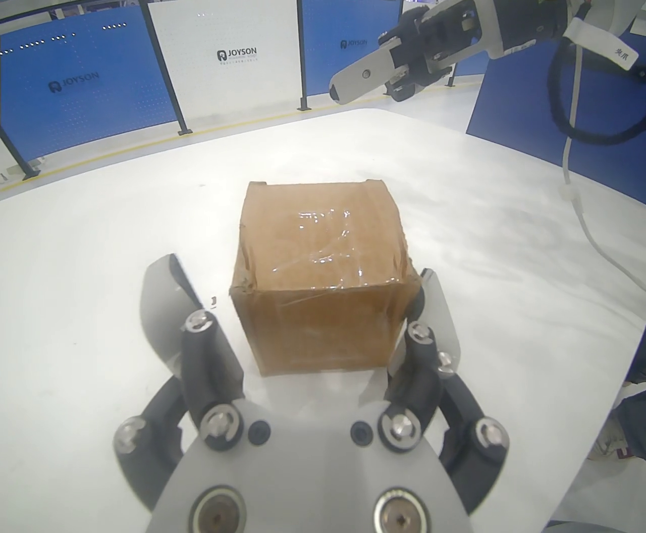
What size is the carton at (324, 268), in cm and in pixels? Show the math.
Actual size ~ 10.7 cm
Endpoints: (323, 183), (326, 370)
Size in the image = sqrt((326 - 323)**2 + (370 - 183)**2) = 187 px
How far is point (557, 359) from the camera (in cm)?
14.5
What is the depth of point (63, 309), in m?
0.185
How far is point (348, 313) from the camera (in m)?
0.103
